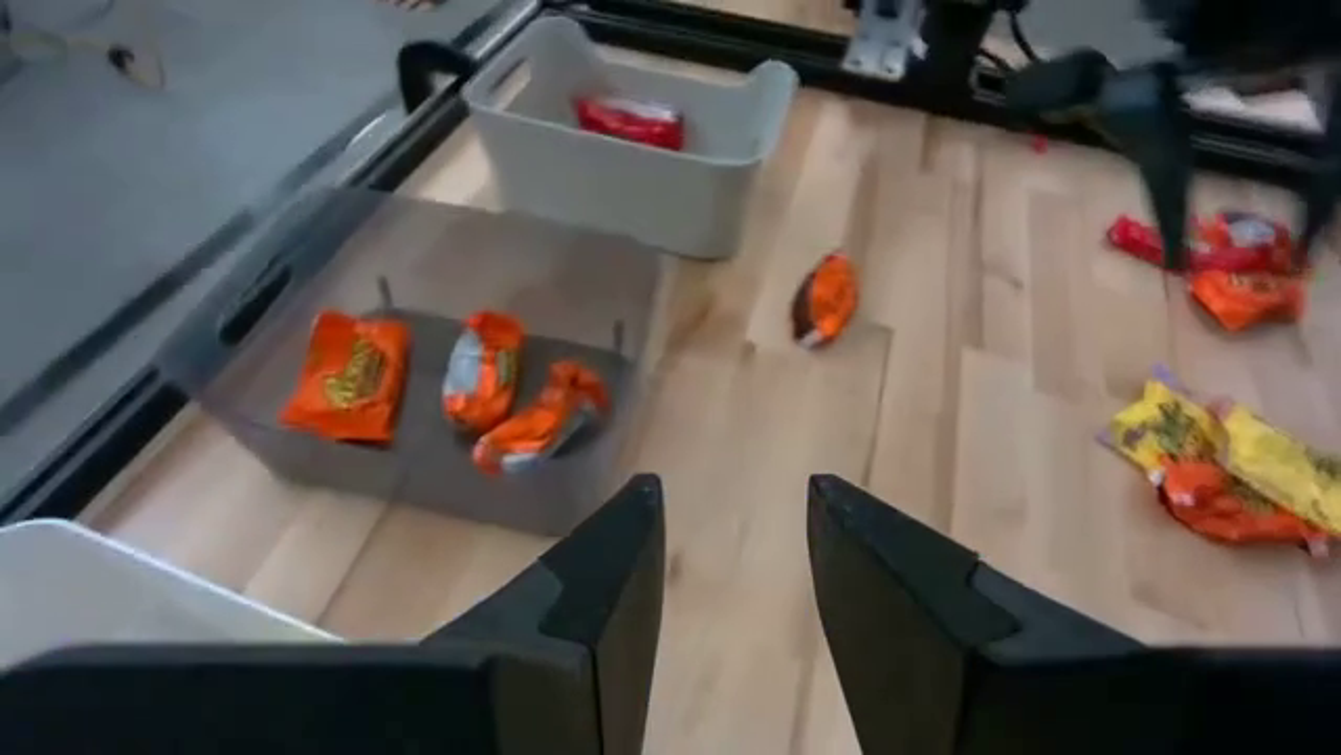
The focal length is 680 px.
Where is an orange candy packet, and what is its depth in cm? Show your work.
Position in the image: (350, 384)
Endpoints: (304, 366), (400, 388)
Apparent size = √((400 - 304)² + (388 - 366)²) = 98 px
Physical size ≈ 5.1 cm
Depth = focal length × physical size / apparent size = 680 × 5.1 / 98 = 35.4 cm
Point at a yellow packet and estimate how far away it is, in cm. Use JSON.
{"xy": [1166, 426], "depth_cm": 37.5}
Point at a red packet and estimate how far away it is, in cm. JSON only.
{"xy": [644, 122], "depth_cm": 50.5}
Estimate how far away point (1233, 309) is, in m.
0.433
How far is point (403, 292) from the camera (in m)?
0.401
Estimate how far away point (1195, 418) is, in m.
0.383
